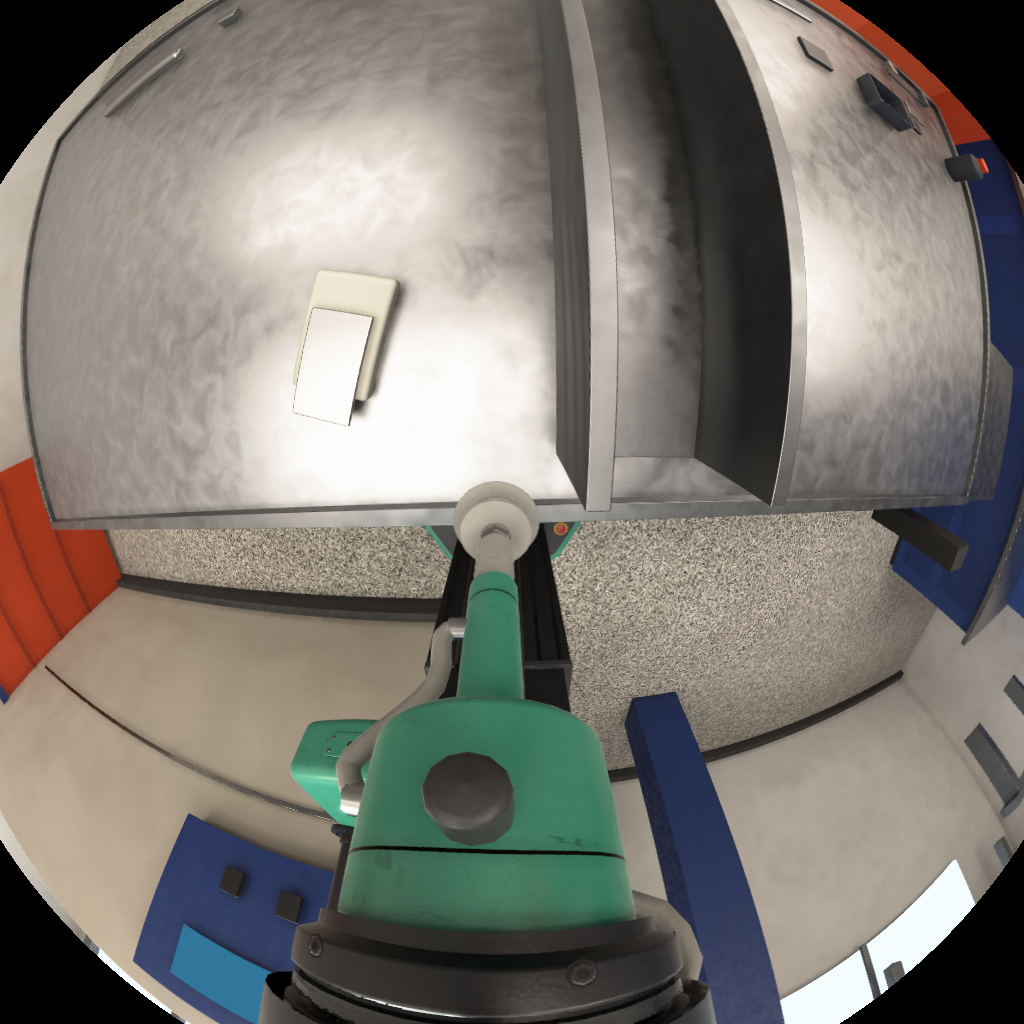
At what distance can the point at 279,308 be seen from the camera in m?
0.429

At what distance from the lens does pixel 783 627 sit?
183.2 centimetres

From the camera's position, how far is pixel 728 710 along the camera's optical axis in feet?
7.061

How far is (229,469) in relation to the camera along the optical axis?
529 millimetres

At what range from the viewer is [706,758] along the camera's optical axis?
91.59 inches

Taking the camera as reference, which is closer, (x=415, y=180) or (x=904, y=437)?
(x=415, y=180)

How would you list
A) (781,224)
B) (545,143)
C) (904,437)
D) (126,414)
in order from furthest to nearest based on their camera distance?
(904,437) → (126,414) → (545,143) → (781,224)

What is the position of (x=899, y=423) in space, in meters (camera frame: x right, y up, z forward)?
(0.908, 0.207, 0.492)

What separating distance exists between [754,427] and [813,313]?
0.369 m

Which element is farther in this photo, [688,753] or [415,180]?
[688,753]

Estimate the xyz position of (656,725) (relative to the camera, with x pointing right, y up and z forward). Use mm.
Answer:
(843, -1246, 1774)

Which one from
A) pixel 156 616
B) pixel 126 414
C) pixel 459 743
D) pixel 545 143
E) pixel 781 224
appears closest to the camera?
pixel 459 743

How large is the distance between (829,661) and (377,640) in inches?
131.98

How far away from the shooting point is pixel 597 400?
29.1cm

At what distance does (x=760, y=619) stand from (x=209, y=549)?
3.232 meters

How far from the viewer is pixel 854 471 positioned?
21.29 inches

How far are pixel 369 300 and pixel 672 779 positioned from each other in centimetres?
221.6

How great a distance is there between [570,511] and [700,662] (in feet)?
6.389

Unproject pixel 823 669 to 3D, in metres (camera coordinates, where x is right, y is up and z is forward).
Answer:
(2.621, -1.325, 2.089)

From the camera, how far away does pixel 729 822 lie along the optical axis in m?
1.777

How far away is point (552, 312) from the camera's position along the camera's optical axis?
0.452 metres

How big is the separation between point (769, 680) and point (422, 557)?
8.459ft

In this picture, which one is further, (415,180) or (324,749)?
(415,180)
